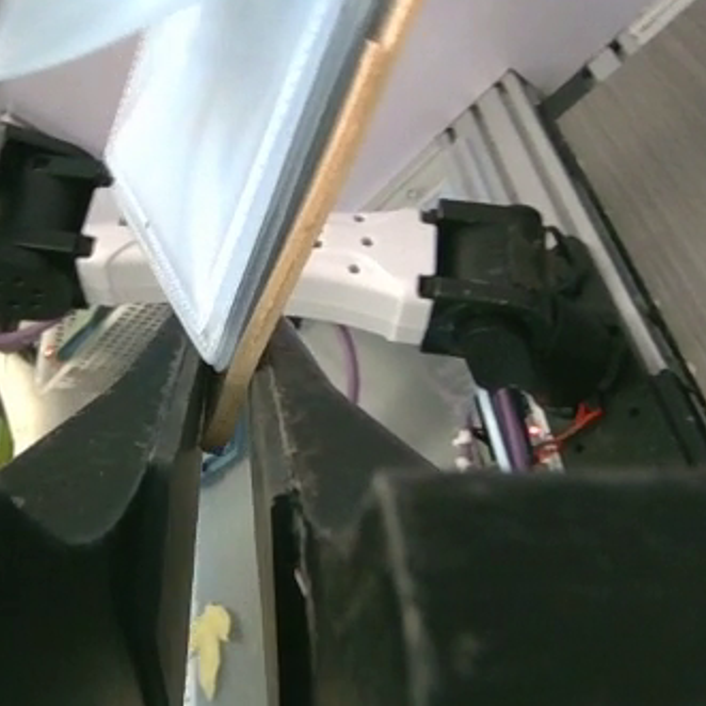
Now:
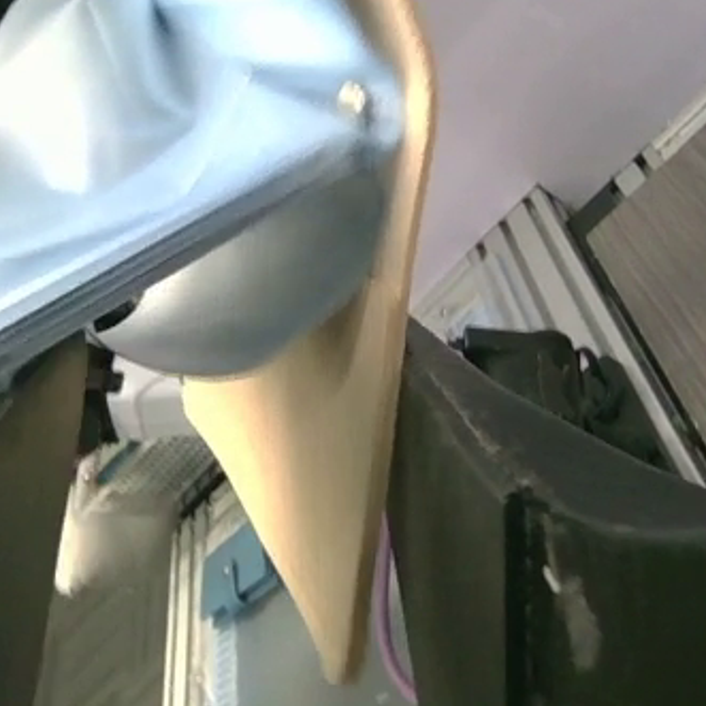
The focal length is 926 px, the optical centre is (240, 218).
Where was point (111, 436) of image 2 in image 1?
[81, 301]
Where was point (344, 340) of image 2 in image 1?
moved
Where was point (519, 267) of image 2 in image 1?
[488, 150]
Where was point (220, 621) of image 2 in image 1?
hidden
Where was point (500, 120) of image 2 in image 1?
[477, 0]
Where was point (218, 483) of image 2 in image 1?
[179, 361]
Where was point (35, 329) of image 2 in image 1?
moved
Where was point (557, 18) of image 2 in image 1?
out of view
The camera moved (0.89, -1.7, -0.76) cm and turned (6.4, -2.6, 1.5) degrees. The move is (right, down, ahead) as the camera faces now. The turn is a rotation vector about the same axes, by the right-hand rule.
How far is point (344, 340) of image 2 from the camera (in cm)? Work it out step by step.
Match in image 1: it moved, so can't triangulate
Estimated depth ≈ 12.3 cm
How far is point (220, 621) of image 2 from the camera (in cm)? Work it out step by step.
Match in image 1: hidden, so can't triangulate
Estimated depth ≈ 86.8 cm
